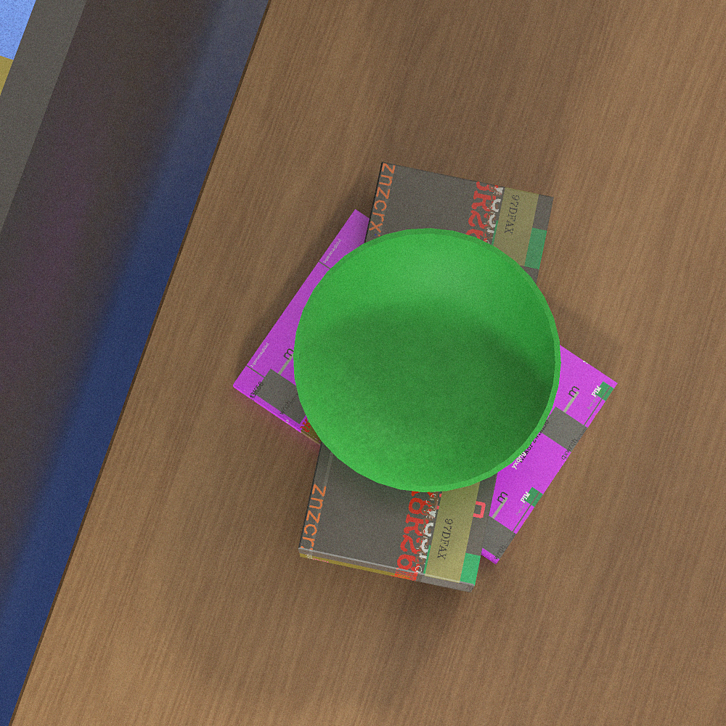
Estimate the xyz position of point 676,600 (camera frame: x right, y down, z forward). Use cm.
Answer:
(17.1, 13.0, 136.5)

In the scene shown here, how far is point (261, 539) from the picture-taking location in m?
1.370

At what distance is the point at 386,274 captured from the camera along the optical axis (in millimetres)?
1317

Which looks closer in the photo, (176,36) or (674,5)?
(176,36)

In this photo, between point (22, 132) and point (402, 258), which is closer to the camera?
point (22, 132)

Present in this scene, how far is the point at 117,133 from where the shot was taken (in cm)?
120.4

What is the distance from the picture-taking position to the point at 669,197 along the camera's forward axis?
55.20 inches

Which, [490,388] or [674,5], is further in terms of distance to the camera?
[674,5]

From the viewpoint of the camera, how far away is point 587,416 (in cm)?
137.2

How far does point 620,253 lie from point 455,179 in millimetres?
115

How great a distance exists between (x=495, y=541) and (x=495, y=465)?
92mm

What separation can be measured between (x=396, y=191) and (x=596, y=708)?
0.986ft

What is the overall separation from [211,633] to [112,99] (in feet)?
1.104

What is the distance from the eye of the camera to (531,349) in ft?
4.289

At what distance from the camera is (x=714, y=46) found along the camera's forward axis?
141.7cm

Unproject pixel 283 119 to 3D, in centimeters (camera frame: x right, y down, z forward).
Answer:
(-4.5, -13.8, 140.9)

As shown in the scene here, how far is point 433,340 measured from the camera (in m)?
1.324

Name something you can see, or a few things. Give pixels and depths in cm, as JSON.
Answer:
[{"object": "bowl", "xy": [427, 360], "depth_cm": 132.3}]
